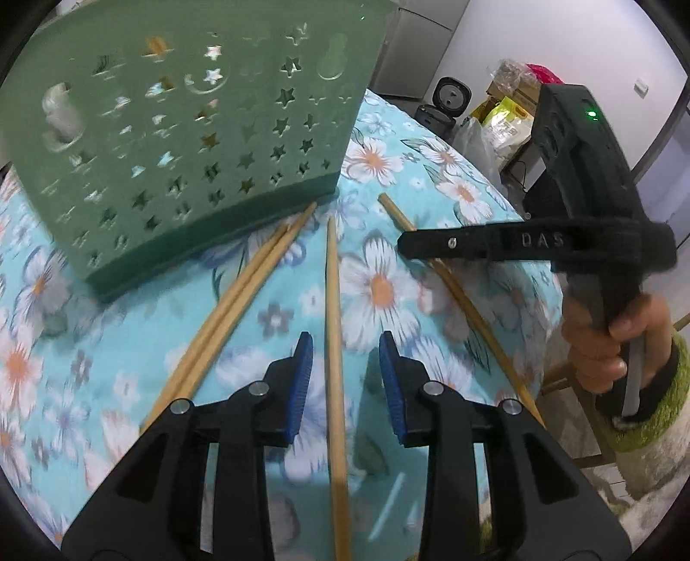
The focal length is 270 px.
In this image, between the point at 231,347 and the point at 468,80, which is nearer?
the point at 231,347

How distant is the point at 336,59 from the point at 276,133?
0.159 feet

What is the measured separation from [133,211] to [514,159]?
2055 mm

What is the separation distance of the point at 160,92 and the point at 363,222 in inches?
5.72

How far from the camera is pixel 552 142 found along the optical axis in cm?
11.9

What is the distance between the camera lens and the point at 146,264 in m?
0.114

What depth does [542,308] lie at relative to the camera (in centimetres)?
19.9

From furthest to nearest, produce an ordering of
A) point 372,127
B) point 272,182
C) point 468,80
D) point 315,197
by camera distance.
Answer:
point 468,80, point 372,127, point 315,197, point 272,182

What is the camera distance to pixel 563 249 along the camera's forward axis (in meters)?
0.083

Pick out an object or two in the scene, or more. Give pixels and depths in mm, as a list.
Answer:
- single chopstick (331, 302): 138 mm
- green utensil holder (181, 130): 80 mm
- flowered tablecloth (380, 294): 152 mm

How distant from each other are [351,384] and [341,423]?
20mm

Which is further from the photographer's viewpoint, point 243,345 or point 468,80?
point 468,80

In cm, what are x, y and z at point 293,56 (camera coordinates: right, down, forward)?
(-2.2, -9.3, 8.3)

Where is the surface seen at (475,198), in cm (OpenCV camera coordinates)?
(13.1, -7.7, 23.8)

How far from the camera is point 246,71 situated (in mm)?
77

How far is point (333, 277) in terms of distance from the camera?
14.7 cm

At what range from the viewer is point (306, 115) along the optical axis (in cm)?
11.7

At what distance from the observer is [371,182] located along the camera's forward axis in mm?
206
